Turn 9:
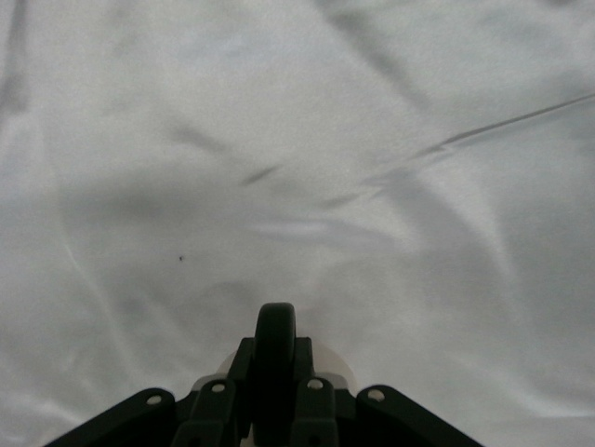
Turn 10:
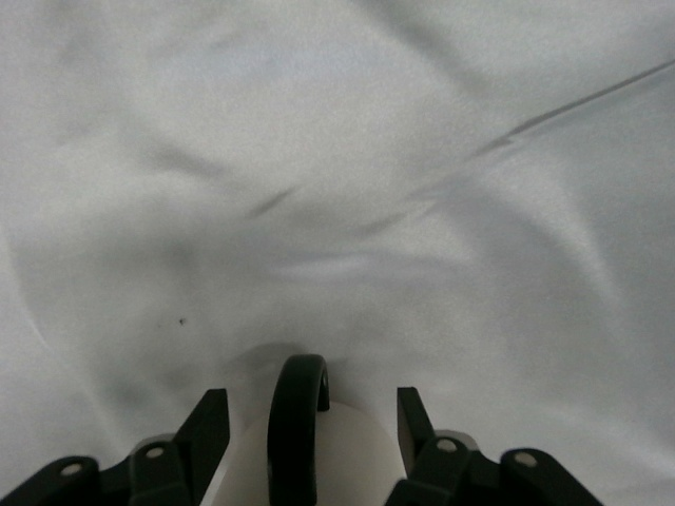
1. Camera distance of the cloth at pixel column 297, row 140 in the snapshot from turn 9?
around 20.9 cm
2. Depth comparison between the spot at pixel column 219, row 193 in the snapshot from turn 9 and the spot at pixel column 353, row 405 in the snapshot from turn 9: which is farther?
the spot at pixel column 219, row 193 in the snapshot from turn 9
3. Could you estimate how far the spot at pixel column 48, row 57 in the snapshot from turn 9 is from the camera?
around 20.9 cm
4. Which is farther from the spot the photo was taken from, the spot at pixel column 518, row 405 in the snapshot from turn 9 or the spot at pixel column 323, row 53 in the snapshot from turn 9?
the spot at pixel column 518, row 405 in the snapshot from turn 9
